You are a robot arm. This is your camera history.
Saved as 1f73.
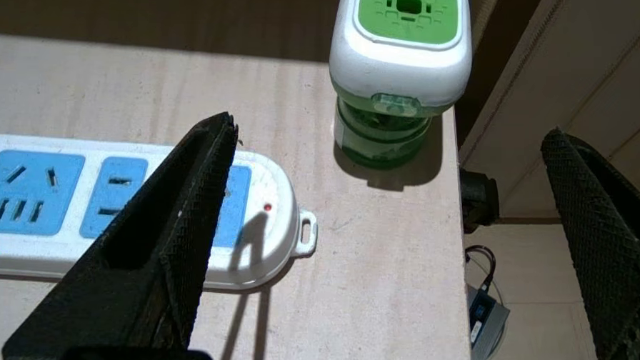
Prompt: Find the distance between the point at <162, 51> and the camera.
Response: Approximately 27.1 centimetres.

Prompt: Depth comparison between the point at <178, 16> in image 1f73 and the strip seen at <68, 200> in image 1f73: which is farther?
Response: The point at <178, 16> in image 1f73, I'd say.

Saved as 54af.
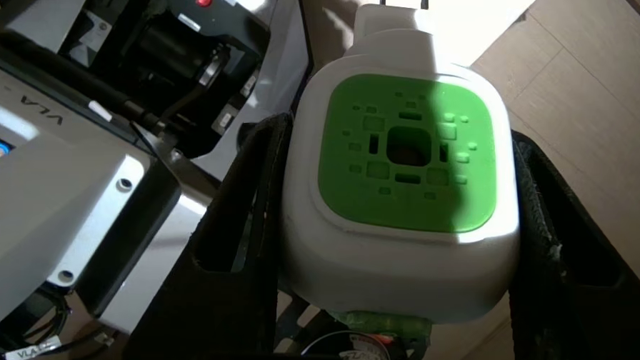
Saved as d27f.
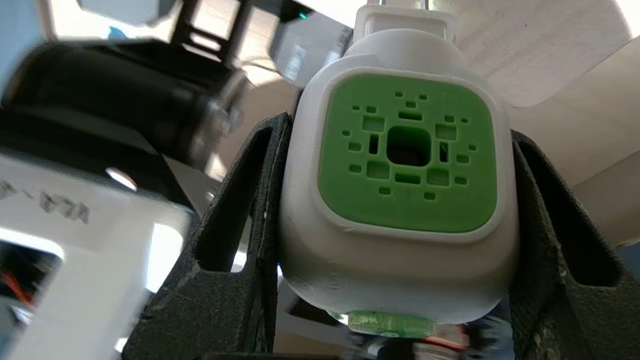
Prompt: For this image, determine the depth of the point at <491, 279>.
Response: The depth is 9.5 centimetres.

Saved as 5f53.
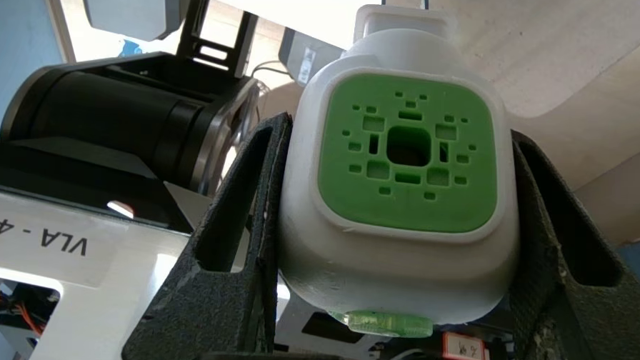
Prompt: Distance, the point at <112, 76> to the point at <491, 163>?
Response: Estimated: 50.6 centimetres.

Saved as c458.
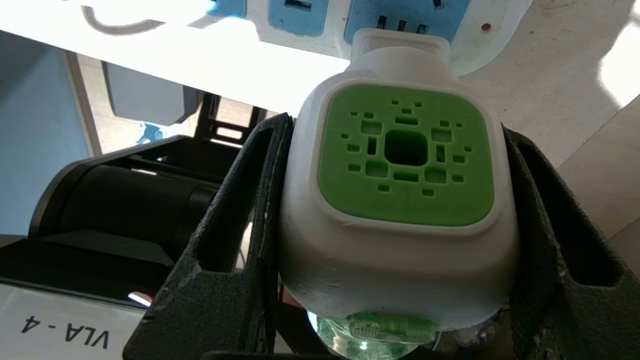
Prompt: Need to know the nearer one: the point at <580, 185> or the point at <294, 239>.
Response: The point at <294, 239>, it seems.

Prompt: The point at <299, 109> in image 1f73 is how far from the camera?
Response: Maybe 24.9 centimetres.

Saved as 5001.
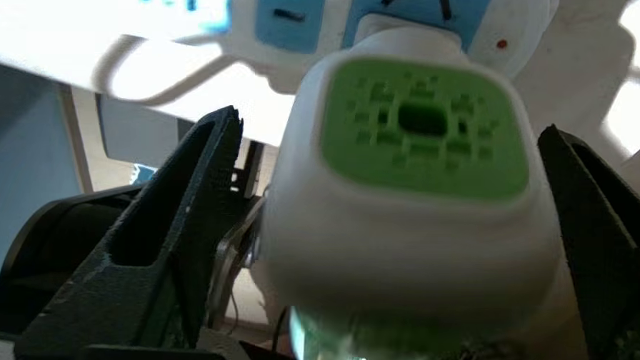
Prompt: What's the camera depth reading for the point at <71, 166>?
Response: I'd say 129.1 centimetres.

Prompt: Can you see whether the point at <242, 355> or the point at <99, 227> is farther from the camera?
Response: The point at <99, 227> lies farther out.

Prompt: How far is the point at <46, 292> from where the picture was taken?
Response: 38.1 centimetres, roughly.

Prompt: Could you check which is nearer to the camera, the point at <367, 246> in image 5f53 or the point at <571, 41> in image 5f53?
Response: The point at <367, 246> in image 5f53 is closer.

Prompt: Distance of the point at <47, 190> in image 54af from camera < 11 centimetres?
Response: no

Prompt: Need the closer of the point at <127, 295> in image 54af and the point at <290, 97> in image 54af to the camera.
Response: That's the point at <127, 295> in image 54af.

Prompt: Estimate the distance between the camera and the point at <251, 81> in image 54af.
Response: Approximately 101.5 centimetres.

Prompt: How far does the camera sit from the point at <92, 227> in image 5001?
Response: 45.5 centimetres or so.

